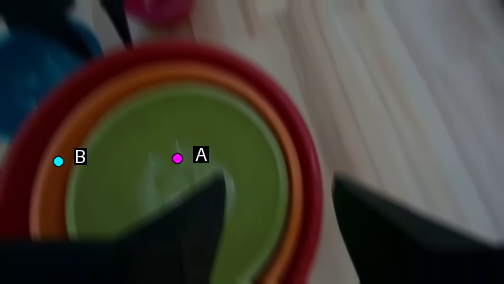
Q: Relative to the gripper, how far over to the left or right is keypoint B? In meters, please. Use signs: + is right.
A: -0.186
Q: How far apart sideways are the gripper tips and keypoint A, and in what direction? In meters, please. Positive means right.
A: -0.089
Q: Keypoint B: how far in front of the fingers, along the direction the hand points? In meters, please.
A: 0.112
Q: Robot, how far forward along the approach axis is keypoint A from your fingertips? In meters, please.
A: 0.148
